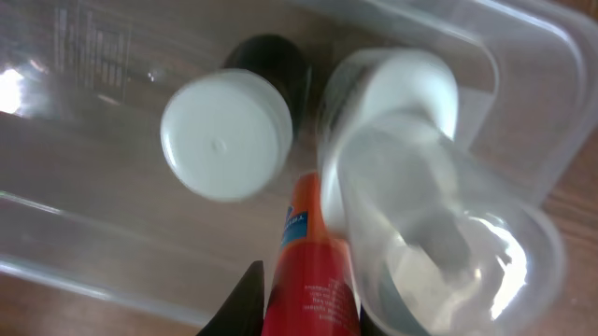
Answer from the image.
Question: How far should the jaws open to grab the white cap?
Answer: 3.2 centimetres

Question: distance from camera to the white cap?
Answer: 6.8 centimetres

